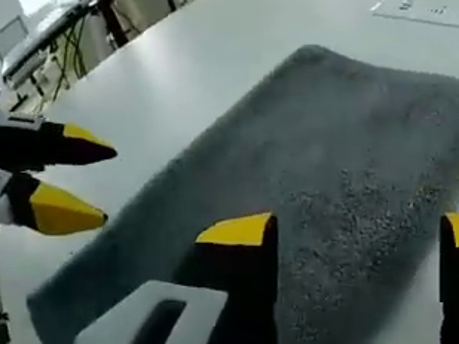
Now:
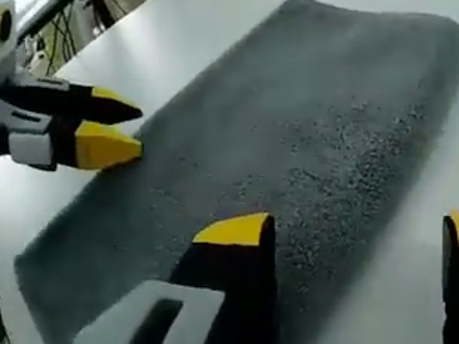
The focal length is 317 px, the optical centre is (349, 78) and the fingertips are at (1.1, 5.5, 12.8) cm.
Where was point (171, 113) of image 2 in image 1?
[182, 170]
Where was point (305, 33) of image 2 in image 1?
[319, 89]
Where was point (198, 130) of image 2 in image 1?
[209, 189]
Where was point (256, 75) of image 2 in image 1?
[268, 135]
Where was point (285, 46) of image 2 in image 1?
[299, 104]
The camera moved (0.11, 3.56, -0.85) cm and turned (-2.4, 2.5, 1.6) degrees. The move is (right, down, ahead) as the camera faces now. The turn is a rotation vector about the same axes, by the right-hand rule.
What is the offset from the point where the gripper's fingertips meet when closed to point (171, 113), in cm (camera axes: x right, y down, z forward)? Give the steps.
Same point in image 1: (182, 170)
Lens distortion: too large to triangulate
Depth by eye ~ 19.6 cm
Right of the camera ~ -12.5 cm
Down from the camera ~ 2.5 cm
Offset = (right, down, depth) - fingertips = (-12.5, 2.5, 19.6) - (1.1, 5.5, 12.8) = (-13.6, -3.0, 6.8) cm
Is that point where the fingertips would close? no
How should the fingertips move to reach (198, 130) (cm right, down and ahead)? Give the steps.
Same point in image 1: (209, 189)
Lens distortion: too large to triangulate
Depth by eye ~ 18.2 cm
Right of the camera ~ -9.6 cm
Down from the camera ~ 3.3 cm
Offset = (right, down, depth) - fingertips = (-9.6, 3.3, 18.2) - (1.1, 5.5, 12.8) = (-10.7, -2.2, 5.4) cm
Is that point where the fingertips would close? no
